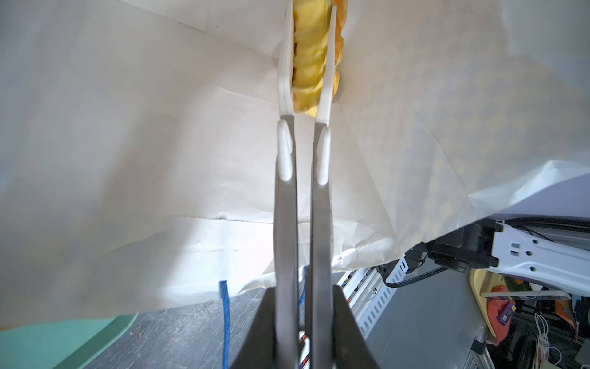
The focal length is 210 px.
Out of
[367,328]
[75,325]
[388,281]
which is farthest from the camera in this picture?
[388,281]

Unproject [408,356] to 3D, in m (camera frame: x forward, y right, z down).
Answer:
(0.444, 0.236, 0.350)

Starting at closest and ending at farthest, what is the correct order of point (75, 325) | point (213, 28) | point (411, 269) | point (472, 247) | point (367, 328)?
1. point (75, 325)
2. point (213, 28)
3. point (472, 247)
4. point (367, 328)
5. point (411, 269)

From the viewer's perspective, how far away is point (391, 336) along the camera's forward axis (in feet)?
1.374

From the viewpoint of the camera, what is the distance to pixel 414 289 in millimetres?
458

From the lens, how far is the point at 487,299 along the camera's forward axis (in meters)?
0.614

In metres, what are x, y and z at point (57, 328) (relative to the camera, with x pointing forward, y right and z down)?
(0.187, -0.217, 0.123)

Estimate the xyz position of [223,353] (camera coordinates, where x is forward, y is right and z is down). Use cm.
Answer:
(25.8, -9.4, 20.0)

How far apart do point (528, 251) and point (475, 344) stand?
0.509 m

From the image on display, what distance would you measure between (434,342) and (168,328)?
0.572 meters

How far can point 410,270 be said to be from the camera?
45.1 centimetres

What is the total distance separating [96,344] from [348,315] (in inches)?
10.28

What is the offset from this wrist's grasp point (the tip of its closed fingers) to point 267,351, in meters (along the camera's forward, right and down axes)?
(-0.036, -0.008, -0.006)

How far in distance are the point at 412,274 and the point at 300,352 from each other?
0.468 metres

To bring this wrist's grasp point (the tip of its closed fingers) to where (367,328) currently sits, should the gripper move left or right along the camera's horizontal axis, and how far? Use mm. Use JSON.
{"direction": "right", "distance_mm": 130}

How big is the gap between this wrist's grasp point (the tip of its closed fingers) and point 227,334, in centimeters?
22.3

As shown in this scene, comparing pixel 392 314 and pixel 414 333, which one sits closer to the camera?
pixel 392 314

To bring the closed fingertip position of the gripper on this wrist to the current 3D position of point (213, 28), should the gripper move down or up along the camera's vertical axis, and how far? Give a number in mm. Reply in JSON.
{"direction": "up", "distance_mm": 221}

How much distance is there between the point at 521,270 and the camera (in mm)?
271

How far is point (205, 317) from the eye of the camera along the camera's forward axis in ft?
0.822

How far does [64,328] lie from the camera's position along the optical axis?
18.9cm

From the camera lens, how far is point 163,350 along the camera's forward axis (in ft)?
0.752

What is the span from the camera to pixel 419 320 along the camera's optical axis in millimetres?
465

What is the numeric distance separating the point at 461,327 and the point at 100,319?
29.94 inches

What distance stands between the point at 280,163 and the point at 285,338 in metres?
0.056

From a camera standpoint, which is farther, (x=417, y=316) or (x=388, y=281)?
(x=417, y=316)

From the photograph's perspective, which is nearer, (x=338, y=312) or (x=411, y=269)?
(x=338, y=312)
